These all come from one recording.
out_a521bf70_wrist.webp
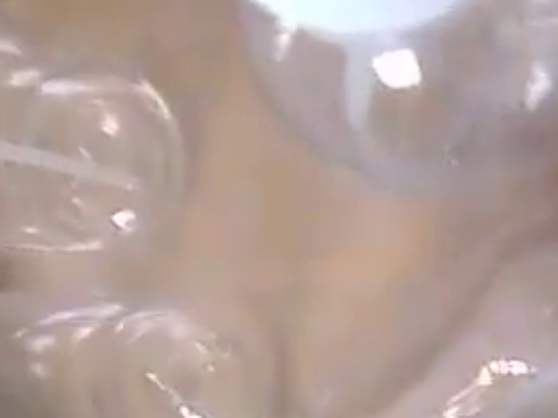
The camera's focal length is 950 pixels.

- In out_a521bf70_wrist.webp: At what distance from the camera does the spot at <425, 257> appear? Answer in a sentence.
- The distance from the camera to the spot at <425, 257> is 0.206 m.
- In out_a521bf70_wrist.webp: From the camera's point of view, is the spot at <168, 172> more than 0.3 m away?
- nope
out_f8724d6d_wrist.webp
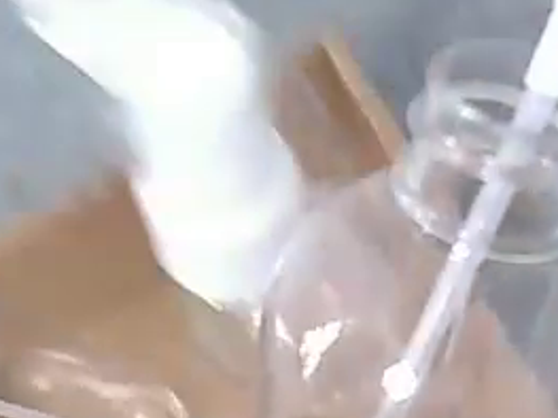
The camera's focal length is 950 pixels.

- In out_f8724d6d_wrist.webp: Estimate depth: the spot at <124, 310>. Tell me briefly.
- The depth at the spot at <124, 310> is 0.298 m.
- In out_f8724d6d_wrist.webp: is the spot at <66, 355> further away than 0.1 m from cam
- yep
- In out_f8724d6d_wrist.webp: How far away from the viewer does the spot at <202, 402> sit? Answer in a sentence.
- From where the picture was taken, the spot at <202, 402> is about 0.278 m away.
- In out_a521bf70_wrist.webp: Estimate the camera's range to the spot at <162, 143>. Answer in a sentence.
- Looking through the camera, the spot at <162, 143> is about 0.234 m away.
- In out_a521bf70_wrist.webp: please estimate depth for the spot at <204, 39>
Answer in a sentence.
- The spot at <204, 39> appears at a camera distance of 0.234 m.
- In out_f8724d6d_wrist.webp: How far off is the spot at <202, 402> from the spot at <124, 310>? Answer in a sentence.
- The vector from the spot at <124, 310> to the spot at <202, 402> has a length of 0.040 m.
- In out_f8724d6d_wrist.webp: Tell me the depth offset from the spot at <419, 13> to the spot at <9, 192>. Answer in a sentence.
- The distance from the camera to the spot at <9, 192> exceeds that to the spot at <419, 13> by 0.046 m.
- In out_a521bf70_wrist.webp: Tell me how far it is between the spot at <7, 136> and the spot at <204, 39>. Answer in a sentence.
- distance from the spot at <7, 136> to the spot at <204, 39> is roughly 0.055 m
